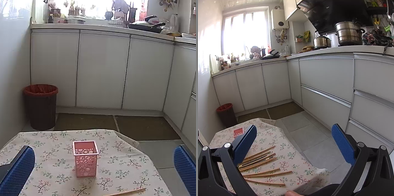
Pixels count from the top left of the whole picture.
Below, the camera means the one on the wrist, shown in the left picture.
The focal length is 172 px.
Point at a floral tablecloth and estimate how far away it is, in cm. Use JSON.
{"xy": [39, 195], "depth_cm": 42.7}
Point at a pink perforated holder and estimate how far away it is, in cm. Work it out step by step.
Position in the image: (85, 158)
Edge pixels: (74, 159), (97, 158)
Size in the image = √((97 − 74)² + (159 − 158)²) = 23 px
Actual size ≈ 7.1 cm
Depth = focal length × actual size ÷ size in the image = 172 × 7.1 ÷ 23 = 53.1 cm
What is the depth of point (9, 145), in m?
0.62
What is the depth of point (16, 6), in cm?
85.3
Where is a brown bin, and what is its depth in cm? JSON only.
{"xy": [40, 105], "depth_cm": 115.0}
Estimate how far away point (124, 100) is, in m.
1.52
